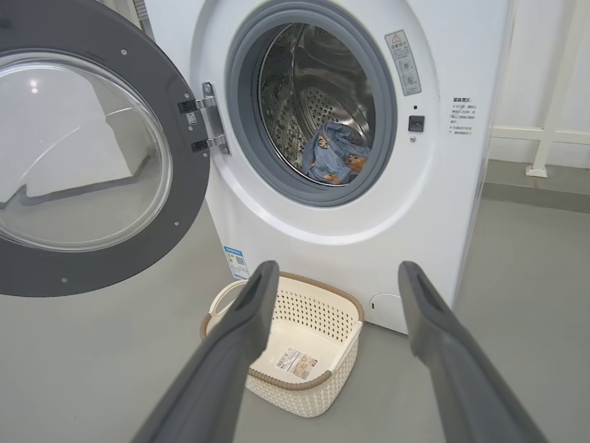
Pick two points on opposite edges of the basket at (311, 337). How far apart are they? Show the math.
Actual size ≈ 22.5 cm
Edge pixels: (287, 410), (328, 286)
Size in the image = √((328 - 287)² + (410 - 286)²) = 131 px
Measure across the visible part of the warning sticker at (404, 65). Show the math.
Actual size ≈ 7.7 cm
Edge pixels: (394, 32), (414, 94)
Size in the image = √((414 - 394)² + (94 - 32)²) = 65 px
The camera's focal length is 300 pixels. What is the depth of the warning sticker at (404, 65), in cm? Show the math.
Depth = focal length · actual size / size in the image = 300 · 7.7 / 65 = 35.5 cm
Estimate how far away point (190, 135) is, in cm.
53.6
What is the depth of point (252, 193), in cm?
63.3
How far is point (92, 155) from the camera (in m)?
0.422
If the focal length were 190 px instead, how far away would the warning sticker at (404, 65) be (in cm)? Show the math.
Depth = focal length · actual size / size in the image = 190 · 7.7 / 65 = 22.5 cm
